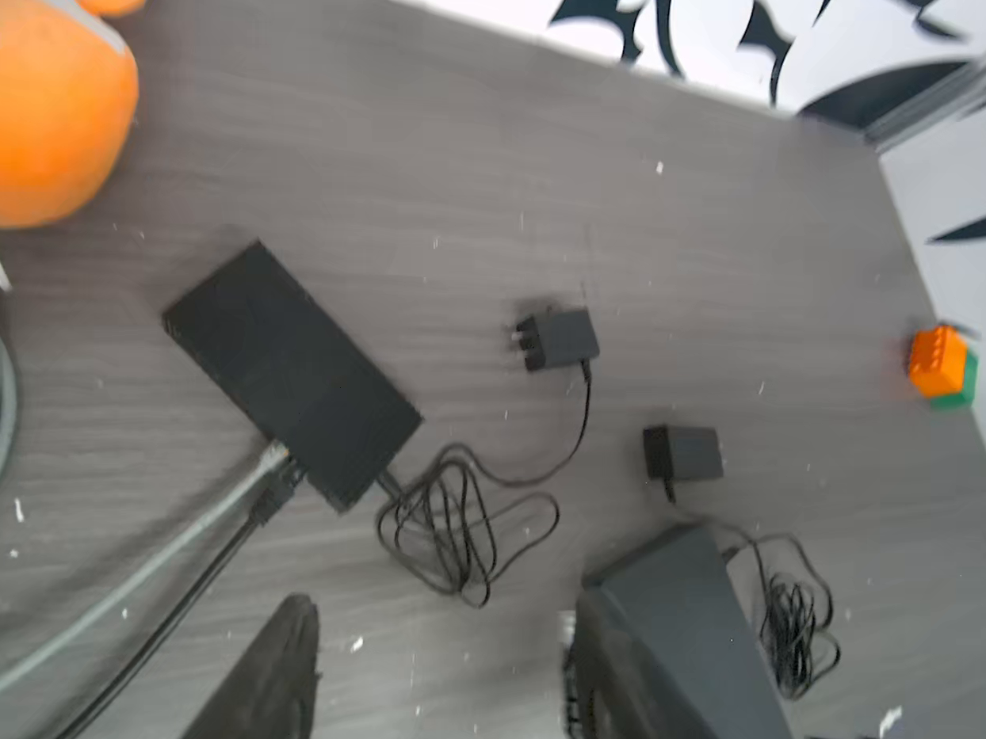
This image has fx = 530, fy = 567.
To shove the switch near (293, 374) toward the middle of the image, which side of it do you press on, left or right?
A. right B. left
Answer:
B
Seen from the wrist camera, if the switch near (293, 374) were carried over to a box held by the gripper, which way would the switch near (293, 374) move, right or left?
A. left B. right
Answer:
B
